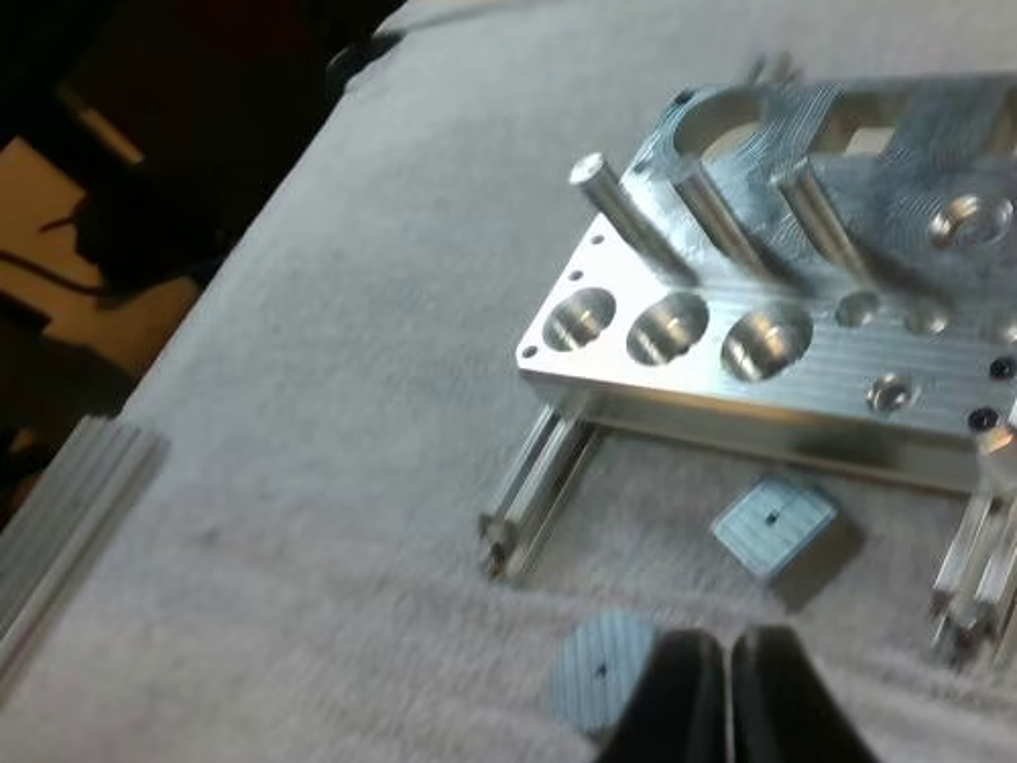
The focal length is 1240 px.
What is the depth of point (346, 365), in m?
0.74
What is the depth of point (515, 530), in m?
0.56
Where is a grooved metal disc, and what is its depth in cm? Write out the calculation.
Pixel: (599, 668)
Opposite edges: (570, 723), (625, 612)
Apparent span = sqrt((625 - 570)**2 + (723 - 612)**2) = 124 px
Actual span ~ 4.7 cm
Distance from the camera = focal length * actual span / apparent span = 1240 * 4.7 / 124 = 47.0 cm
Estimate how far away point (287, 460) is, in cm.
70.9
